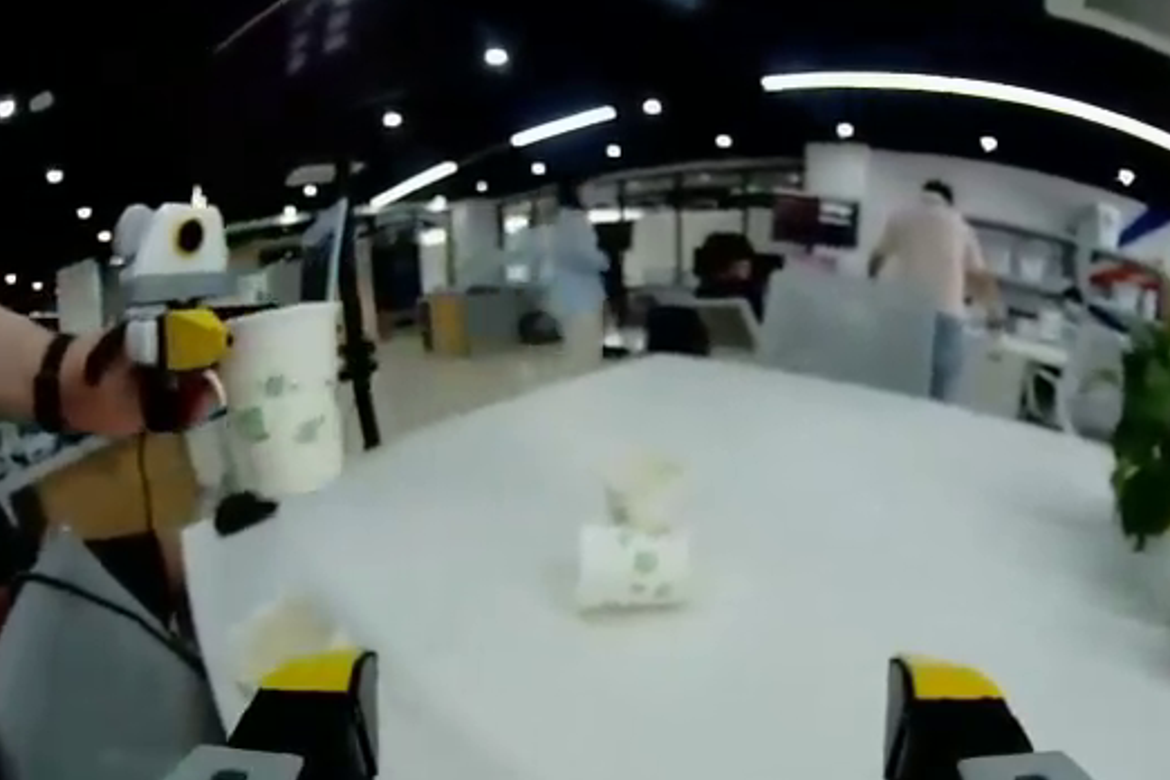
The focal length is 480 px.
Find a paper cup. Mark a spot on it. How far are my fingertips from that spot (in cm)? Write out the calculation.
Where the fingertips would meet: at (667, 646), depth ≈ 12.8 cm
Paper cup: at (630, 568), depth ≈ 33.9 cm
Ahead = object depth − fingertip depth = 33.9 − 12.8 = 21.1 cm
Right of the fingertips ≈ -0.9 cm
Down from the fingertips ≈ 2.9 cm
Total distance = √(ahead² + right² + down²) = √(21.1² + (-0.9)² + 2.9²) = 21.3 cm
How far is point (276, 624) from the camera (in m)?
0.196
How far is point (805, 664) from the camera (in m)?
0.295
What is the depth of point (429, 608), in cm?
35.7
